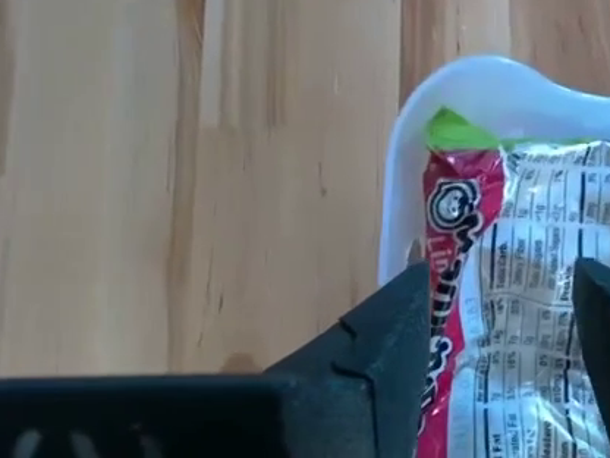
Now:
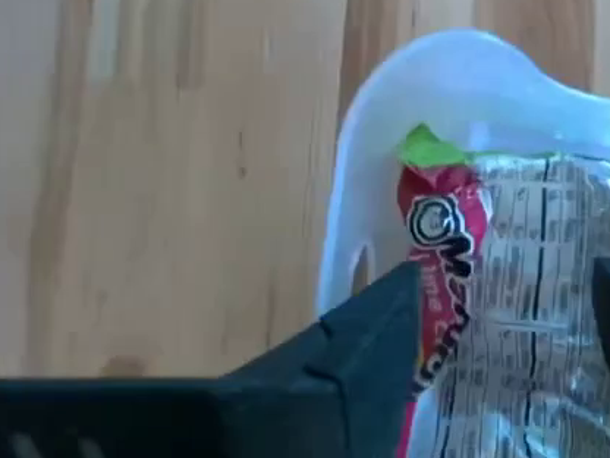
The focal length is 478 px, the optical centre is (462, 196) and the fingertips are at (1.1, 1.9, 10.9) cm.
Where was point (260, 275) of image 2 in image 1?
[342, 277]
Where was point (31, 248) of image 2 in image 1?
[165, 269]
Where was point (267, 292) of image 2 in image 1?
[349, 290]
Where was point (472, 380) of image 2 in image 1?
[507, 363]
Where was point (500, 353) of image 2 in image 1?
[536, 333]
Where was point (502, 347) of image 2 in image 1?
[538, 327]
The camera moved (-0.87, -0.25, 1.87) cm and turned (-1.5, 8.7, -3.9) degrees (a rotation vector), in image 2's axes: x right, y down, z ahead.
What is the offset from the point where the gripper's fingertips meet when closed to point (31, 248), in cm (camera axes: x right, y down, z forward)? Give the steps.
In image 1: (165, 269)
Lens distortion: small, but the shift is too small to rely on once the turn is undone
Estimated depth ~ 15.9 cm
Right of the camera ~ -14.6 cm
Down from the camera ~ 1.8 cm
Offset = (right, down, depth) - fingertips = (-14.6, 1.8, 15.9) - (1.1, 1.9, 10.9) = (-15.7, -0.1, 5.0) cm
Between the fingers? no
